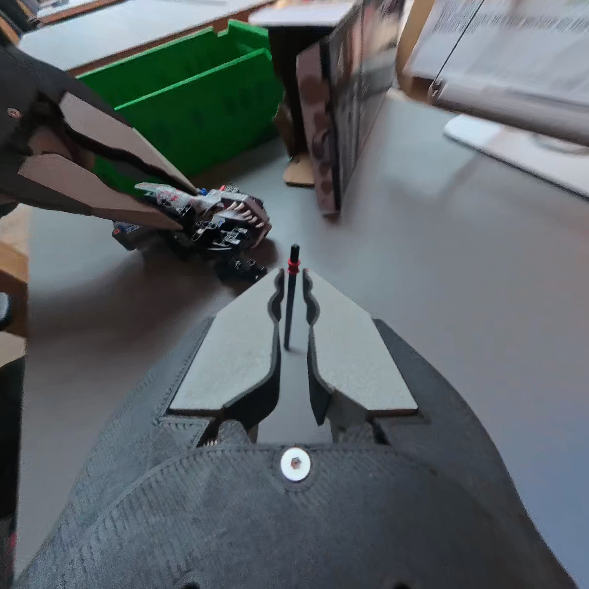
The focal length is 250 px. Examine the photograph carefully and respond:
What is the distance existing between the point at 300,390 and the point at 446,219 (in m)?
0.215

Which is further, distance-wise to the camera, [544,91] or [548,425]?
[544,91]

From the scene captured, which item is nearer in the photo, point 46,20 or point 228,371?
point 228,371

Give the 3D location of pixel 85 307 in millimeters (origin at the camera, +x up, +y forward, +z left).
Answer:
(-14, 261, 221)

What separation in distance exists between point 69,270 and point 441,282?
40.5 centimetres

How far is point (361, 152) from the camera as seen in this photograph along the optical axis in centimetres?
33.1

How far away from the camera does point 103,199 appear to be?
0.601 feet

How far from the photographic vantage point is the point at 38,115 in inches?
6.65

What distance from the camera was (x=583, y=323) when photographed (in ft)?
0.567

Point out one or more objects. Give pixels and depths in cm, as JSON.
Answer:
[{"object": "long black axle", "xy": [289, 312], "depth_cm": 18.4}, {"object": "red bush", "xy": [293, 263], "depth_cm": 13.8}, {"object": "upright dark box", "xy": [337, 127], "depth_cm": 21.2}]

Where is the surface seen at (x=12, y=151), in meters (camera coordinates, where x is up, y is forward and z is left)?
(0.093, 0.162, 0.184)

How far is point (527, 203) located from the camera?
238mm

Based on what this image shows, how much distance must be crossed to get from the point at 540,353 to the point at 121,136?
34.2 cm

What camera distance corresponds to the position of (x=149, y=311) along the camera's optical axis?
9.61 inches

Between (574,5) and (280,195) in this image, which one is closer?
(574,5)

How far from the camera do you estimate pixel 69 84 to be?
0.175 meters

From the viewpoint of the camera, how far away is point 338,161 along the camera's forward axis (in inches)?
9.05
